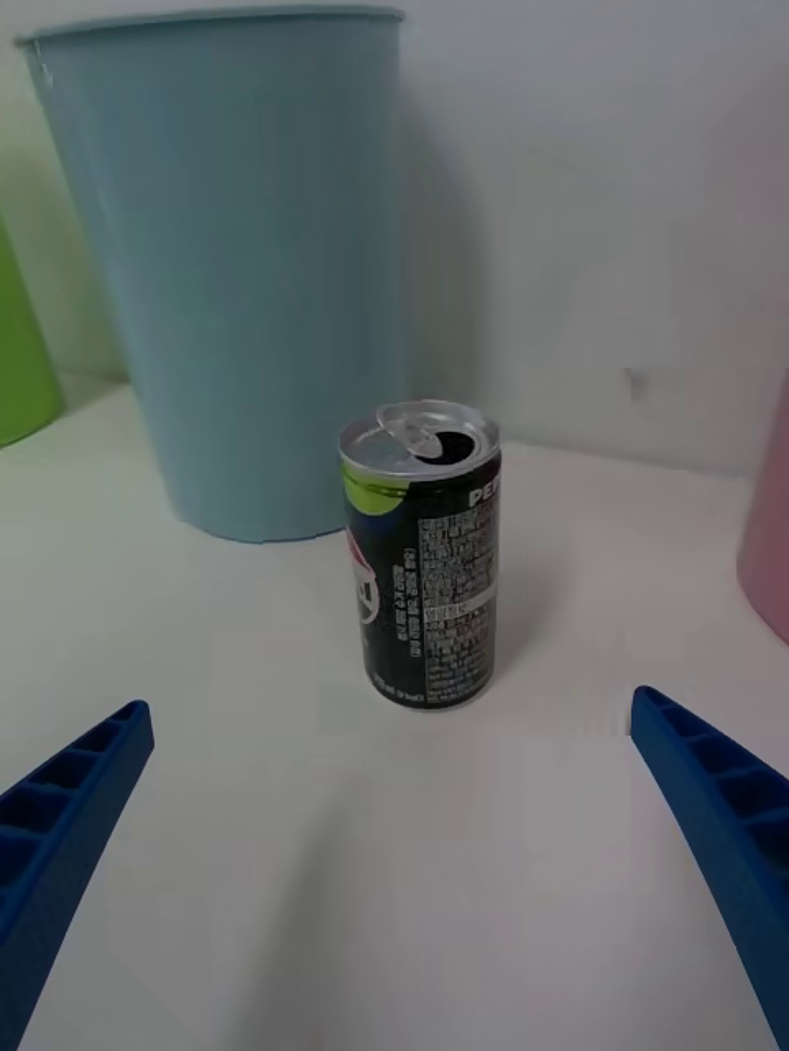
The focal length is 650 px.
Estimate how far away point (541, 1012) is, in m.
0.161
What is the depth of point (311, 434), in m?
0.311
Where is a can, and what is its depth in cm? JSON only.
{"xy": [423, 575], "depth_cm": 20.3}
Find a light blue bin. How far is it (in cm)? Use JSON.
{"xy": [247, 265], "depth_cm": 26.2}
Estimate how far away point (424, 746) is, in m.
0.230
